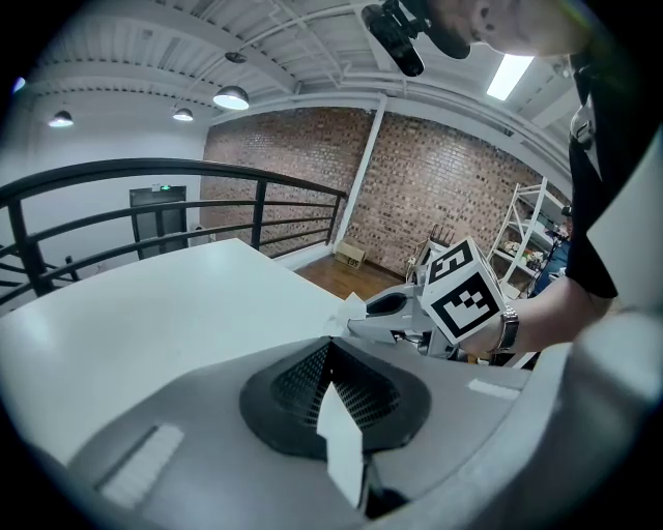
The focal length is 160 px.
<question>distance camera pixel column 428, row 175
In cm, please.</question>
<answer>About 182 cm.</answer>
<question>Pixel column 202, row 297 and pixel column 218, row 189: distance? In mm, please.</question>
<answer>About 5624 mm.</answer>
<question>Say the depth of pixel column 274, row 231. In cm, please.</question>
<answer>About 328 cm.</answer>
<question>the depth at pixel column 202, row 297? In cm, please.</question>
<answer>About 21 cm.</answer>
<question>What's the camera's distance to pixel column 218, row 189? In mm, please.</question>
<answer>About 4039 mm.</answer>
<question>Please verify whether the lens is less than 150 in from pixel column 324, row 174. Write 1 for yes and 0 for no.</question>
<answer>1</answer>
